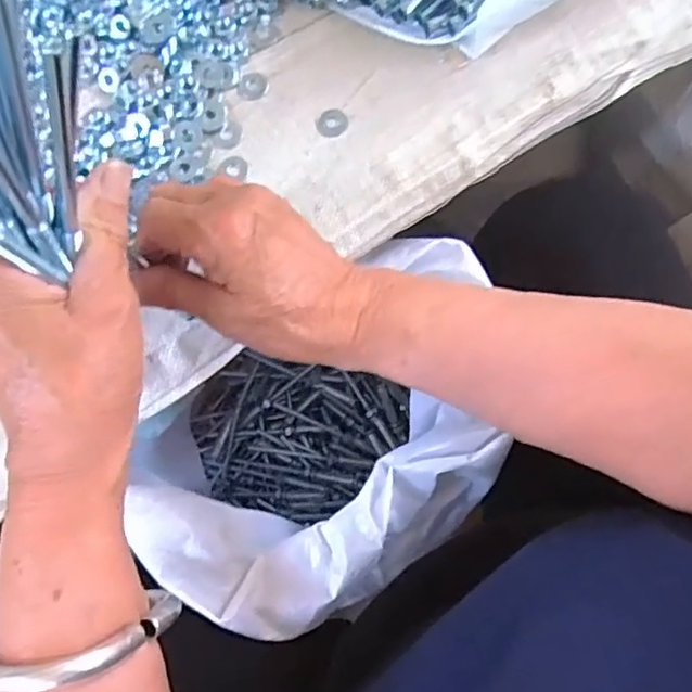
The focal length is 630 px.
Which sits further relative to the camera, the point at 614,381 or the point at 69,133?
the point at 69,133

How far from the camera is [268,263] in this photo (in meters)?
0.290

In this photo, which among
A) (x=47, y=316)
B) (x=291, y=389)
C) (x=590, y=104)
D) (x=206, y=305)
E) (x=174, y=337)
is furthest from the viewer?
(x=291, y=389)

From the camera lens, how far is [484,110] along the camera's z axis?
0.402 meters

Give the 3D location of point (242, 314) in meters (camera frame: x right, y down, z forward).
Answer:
(-0.048, -0.015, 0.297)

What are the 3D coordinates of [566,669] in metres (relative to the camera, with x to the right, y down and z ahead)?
(0.083, 0.122, 0.239)

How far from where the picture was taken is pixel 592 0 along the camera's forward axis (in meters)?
0.418

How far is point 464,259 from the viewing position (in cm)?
41.2

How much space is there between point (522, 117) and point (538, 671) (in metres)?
0.314

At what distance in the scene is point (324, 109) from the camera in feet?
1.329

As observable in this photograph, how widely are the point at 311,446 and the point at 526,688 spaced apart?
18.76 inches

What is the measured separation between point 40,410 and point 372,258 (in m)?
0.250

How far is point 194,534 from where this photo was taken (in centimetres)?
40.3

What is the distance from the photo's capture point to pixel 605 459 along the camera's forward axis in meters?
0.291

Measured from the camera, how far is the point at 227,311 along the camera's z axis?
299 millimetres

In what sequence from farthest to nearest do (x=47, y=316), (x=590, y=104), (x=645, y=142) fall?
1. (x=645, y=142)
2. (x=590, y=104)
3. (x=47, y=316)

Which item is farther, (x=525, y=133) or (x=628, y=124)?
(x=628, y=124)

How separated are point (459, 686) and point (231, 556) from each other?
0.201 metres

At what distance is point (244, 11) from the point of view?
416mm

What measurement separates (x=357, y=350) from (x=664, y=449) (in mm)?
143

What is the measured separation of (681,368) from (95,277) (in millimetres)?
239

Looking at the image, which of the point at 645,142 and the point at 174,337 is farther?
the point at 645,142

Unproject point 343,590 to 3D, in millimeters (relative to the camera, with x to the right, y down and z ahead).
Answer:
(-2, 164, 425)
